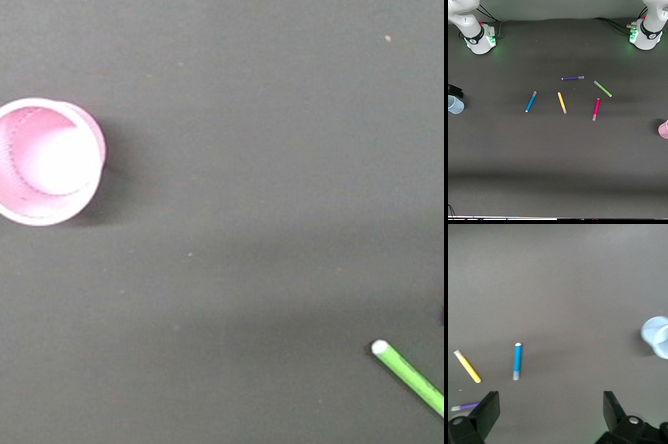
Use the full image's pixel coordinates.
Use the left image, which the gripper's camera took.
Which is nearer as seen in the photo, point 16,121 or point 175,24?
point 16,121

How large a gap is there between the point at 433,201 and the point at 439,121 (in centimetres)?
7.0

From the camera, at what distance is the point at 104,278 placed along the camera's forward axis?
54.6cm

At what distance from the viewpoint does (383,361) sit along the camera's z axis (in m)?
0.590

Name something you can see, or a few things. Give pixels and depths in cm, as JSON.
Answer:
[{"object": "pink cup", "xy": [38, 162], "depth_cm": 51.3}]

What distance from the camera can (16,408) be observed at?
56.3 centimetres

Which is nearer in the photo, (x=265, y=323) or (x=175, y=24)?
(x=175, y=24)

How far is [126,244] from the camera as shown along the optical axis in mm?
542

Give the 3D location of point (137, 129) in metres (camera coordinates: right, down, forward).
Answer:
(-0.074, -0.079, 0.522)

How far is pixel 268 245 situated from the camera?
21.96 inches

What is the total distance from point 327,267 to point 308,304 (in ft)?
0.129

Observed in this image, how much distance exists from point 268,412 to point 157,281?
0.566 feet

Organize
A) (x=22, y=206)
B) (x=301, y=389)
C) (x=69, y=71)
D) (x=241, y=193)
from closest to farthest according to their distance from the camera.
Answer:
1. (x=22, y=206)
2. (x=69, y=71)
3. (x=241, y=193)
4. (x=301, y=389)

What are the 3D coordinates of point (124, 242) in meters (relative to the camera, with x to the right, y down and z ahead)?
(-0.088, 0.019, 0.541)

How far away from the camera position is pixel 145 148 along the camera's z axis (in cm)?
52.7

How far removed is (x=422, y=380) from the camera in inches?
23.32

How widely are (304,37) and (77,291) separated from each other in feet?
0.969

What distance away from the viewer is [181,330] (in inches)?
22.23
